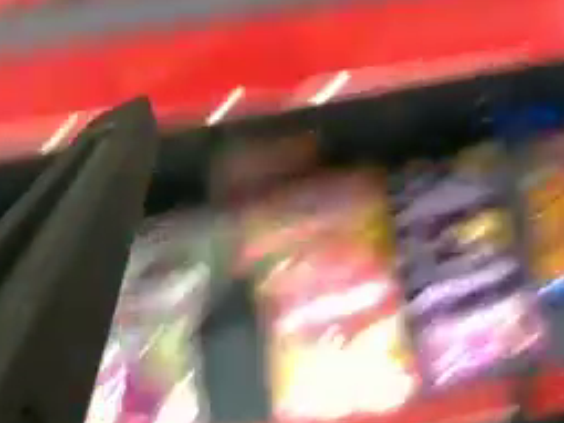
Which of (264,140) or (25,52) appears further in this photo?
(264,140)

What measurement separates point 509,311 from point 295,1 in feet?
1.405

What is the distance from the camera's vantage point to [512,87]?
0.752 metres

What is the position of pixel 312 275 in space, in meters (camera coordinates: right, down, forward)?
(0.030, 0.058, 0.671)

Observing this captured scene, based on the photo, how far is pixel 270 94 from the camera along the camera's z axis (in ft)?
1.053

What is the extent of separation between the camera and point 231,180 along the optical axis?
2.557ft

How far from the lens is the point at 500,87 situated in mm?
750

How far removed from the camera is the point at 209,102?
1.053 feet

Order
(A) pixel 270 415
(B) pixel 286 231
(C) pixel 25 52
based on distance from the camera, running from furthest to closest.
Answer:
(B) pixel 286 231
(A) pixel 270 415
(C) pixel 25 52

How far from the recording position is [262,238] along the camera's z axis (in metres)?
0.725

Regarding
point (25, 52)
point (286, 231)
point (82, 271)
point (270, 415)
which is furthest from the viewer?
point (286, 231)

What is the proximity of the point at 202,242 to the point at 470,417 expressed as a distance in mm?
306

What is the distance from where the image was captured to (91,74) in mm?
314

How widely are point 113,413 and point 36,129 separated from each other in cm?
37.1

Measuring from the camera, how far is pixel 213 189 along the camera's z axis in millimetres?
778

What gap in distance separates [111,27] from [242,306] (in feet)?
1.378

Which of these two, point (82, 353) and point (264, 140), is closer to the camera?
point (82, 353)

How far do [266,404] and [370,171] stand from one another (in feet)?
0.859

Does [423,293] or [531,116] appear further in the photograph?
[531,116]

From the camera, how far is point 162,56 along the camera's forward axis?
1.026 ft

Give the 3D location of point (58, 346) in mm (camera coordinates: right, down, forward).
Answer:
(-26, 16, 91)

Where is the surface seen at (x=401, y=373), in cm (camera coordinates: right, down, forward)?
(10.4, 14.0, 63.0)

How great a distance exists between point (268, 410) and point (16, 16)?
410mm
